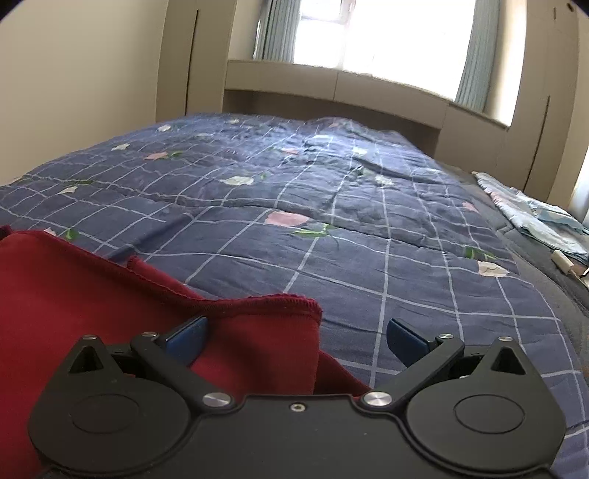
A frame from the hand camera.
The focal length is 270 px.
Question: I want to know how far the point at <307, 376> is from the camera. Give it in mm. Roughly is fine.
Answer: 111

Question: What's the camera's distance to the point at <108, 364>? Give it in mm. Roughly is fine.
Answer: 62

Question: Tell me the distance between the point at <224, 329> and the point at <108, 364>. Give it in mm. Roughly is fine.
Answer: 70

Question: Is the point at <224, 329> less than 200 mm out from the lens?
Answer: yes

Question: In terms of distance from the camera, by what margin does the point at <488, 73> exceed the point at <311, 136>? Give it in mm. Roughly is fine.
Answer: 581

Question: What's the depth to the point at <232, 338>? Give it in mm. Roughly is fine.
Answer: 124

Question: What's the depth of the point at <416, 45> in this frame? Give it in mm. Roughly is fine.
Answer: 1527

Question: How far apart, point to point, are the point at <311, 136> and the point at <232, 338>? Give it in mm. Roughly is fine.
Answer: 772

